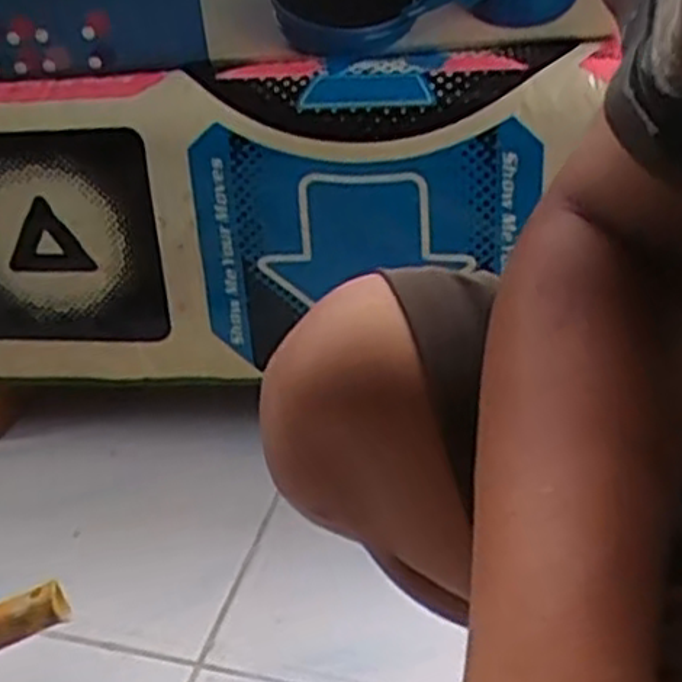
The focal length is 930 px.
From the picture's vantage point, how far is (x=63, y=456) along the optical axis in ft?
2.85

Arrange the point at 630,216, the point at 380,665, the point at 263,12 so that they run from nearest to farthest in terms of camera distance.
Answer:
the point at 630,216 < the point at 380,665 < the point at 263,12

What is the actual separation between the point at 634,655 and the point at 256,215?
1.834ft

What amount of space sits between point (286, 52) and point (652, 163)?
19.99 inches

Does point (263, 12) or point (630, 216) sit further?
point (263, 12)

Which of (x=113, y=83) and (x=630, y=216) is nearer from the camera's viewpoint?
(x=630, y=216)

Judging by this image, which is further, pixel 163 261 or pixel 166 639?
pixel 163 261

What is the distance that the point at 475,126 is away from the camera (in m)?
0.71

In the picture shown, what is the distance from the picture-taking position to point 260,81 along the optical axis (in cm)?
74.3

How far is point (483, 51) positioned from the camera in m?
0.76

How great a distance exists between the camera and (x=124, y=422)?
0.86 metres

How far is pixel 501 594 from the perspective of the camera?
266mm

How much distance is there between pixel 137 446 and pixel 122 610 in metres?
0.17

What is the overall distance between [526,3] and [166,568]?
544 millimetres

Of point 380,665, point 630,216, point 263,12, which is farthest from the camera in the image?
point 263,12

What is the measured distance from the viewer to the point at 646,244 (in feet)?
1.03

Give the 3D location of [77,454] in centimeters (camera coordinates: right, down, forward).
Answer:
(-24.7, 10.6, 87.1)

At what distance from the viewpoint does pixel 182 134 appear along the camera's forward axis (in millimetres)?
735

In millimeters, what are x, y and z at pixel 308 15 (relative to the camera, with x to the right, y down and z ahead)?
(-27, -266, 739)

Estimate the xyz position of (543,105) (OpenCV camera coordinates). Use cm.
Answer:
(15.8, -18.5, 71.9)

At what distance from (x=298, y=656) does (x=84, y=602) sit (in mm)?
177

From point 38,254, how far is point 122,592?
0.946 feet

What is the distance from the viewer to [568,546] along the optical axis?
25.1 cm
